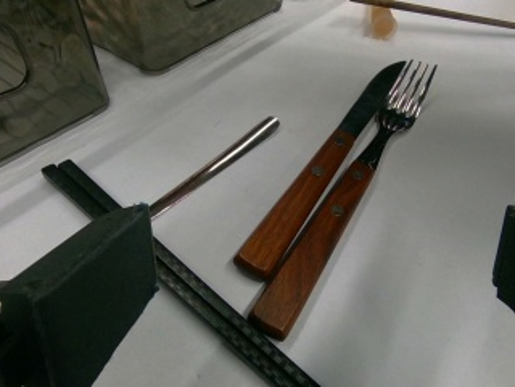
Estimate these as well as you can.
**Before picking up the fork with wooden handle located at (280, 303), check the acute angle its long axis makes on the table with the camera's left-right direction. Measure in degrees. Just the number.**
57

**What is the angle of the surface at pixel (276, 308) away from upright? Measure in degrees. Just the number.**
89

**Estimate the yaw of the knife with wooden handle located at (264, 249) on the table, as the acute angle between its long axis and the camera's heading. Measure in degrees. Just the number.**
28

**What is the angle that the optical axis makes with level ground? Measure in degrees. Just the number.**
51

